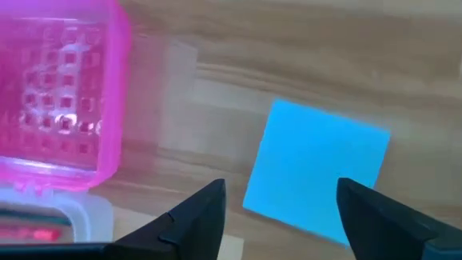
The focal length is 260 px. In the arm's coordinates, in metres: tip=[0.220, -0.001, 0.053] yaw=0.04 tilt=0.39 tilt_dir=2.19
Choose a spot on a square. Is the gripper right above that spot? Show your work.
Square: at (320, 147)
Spot straight below the gripper: (295, 170)
Gap right in the picture ≈ 0.016 m
Gap up in the picture ≈ 0.015 m
Picture right, in the arm's axes = (cos(yaw), sin(yaw)) = (cos(0.04), sin(0.04)) = (0.999, 0.040)
Picture up, in the arm's axes = (-sin(yaw), cos(yaw)) = (-0.040, 0.999)
Move = gap right · picture right + gap up · picture up = 0.016 · (0.999, 0.040) + 0.015 · (-0.040, 0.999) = (0.015, 0.016) m
Goal = tip + move = (0.220, -0.001) + (0.015, 0.016) = (0.235, 0.015) m
Length of the move = √(0.015² + 0.016²) = 0.022 m
Lined up (within 0.02 m)? 0.022 ≥ 0.02, so no
